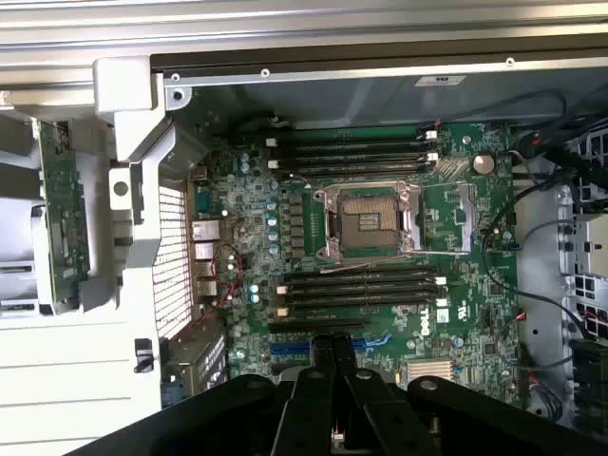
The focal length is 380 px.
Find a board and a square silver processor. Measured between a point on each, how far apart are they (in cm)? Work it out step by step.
Board: at (452, 334), depth ≈ 36.0 cm
Square silver processor: at (368, 214), depth ≈ 35.6 cm
Offset across the image ≈ 14.3 cm
Depth offset = 36.0 − 35.6 = 0.4 cm
Distance = √(offset across the image² + depth offset²) = √(14.3² + 0.4²) = 14.3 cm
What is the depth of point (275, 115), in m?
0.31
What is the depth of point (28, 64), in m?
0.37
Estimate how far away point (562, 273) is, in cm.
35.6
